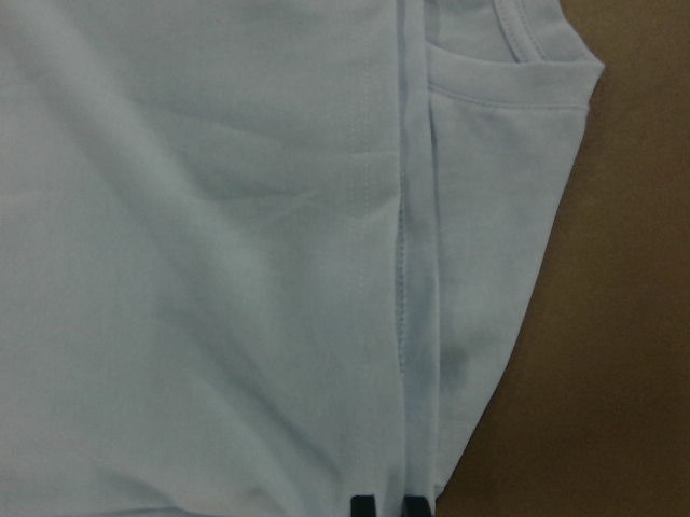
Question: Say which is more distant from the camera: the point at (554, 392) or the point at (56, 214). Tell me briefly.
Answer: It's the point at (56, 214).

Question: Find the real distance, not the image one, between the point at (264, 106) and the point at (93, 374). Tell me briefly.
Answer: 5.3 in

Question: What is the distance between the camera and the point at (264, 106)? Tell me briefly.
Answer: Estimated at 8.7 in.

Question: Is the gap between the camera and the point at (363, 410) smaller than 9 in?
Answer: Yes.

